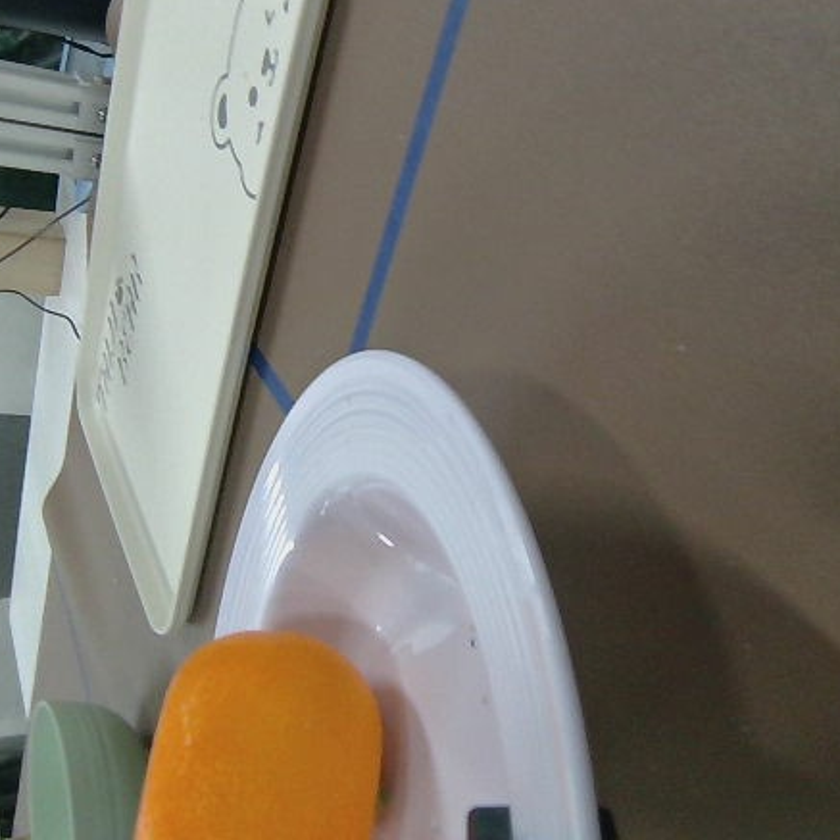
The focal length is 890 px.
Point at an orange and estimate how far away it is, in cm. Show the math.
Location: (289, 691)
Edges: (154, 736), (379, 736)
Span in pixels = 379 - 154 = 225 px
Real span: about 5.1 cm
Distance = focal length * real span / span in pixels = 890 * 5.1 / 225 = 20.2 cm
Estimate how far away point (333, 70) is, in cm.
34.9
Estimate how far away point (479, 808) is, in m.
0.135
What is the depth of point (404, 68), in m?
0.304
